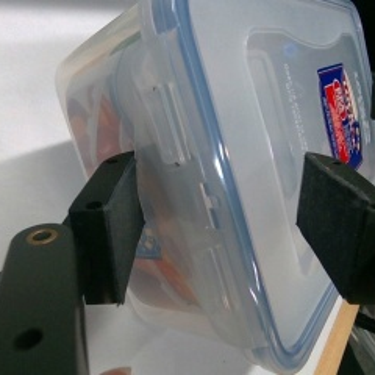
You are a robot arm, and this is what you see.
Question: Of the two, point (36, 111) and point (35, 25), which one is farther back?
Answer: Looks like point (35, 25).

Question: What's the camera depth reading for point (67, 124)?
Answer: 6.1 inches.

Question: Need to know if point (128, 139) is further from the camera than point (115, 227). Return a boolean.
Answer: True

